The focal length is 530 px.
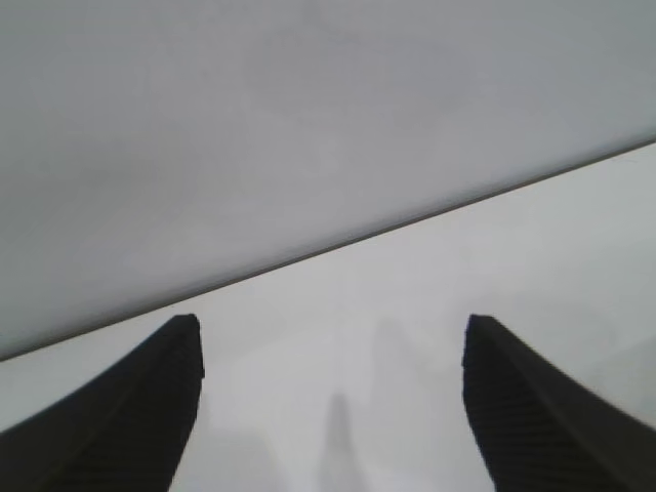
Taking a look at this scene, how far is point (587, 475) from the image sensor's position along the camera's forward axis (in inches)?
2.77

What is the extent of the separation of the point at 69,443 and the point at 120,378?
0.064 ft

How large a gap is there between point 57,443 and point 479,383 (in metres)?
0.081

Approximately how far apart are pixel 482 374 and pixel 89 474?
0.249 feet

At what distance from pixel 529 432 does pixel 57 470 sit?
0.072 metres

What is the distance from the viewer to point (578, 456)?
73mm

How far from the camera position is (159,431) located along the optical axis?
0.097 metres

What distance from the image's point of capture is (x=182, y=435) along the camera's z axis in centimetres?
11.1

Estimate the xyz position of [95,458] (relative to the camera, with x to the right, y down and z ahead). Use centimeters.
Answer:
(-3.2, 3.0, 7.2)

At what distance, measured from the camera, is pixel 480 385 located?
0.373 ft

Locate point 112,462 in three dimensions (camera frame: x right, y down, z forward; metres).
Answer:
(-0.032, 0.033, 0.077)

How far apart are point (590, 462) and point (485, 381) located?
0.041m

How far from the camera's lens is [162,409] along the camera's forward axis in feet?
0.324

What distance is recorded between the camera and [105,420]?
7.7cm

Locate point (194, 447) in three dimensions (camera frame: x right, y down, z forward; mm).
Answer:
(-79, 122, 301)

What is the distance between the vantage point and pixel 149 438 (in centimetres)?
9.3

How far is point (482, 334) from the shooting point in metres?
0.112

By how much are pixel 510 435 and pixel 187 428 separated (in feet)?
0.217
